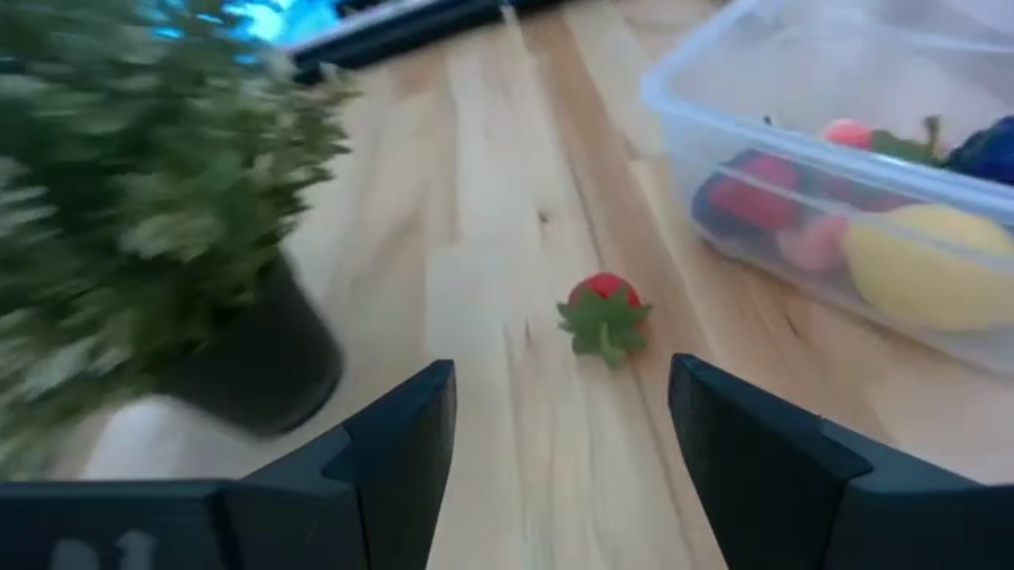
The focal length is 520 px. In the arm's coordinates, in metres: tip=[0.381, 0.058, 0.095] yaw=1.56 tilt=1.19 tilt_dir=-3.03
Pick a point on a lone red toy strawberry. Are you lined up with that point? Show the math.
Lone red toy strawberry: pixel (604, 314)
Where the gripper would land if it went straight down: (629, 548)
Offset right in the picture ~ 0.007 m (as if seen from straight overhead; perspective puts the point's pixel left of the landing spot)
Offset up in the picture ~ 0.079 m
Picture right, in the arm's axes = (cos(yaw), sin(yaw)) = (cos(1.56), sin(1.56)) = (0.011, 1.000)
Picture up, in the arm's axes = (-sin(yaw), cos(yaw)) = (-1.000, 0.011)
Move = offset right * picture right + offset up * picture up = 0.007 * (0.011, 1.000) + 0.079 * (-1.000, 0.011) = (-0.079, 0.008) m
New position = tip + move = (0.381, 0.058) + (-0.079, 0.008) = (0.302, 0.066) m
Length of the move = sqrt((-0.079)**2 + 0.008**2) = 0.079 m
Lined up (within 0.02 m)? 0.079 >= 0.02, so no
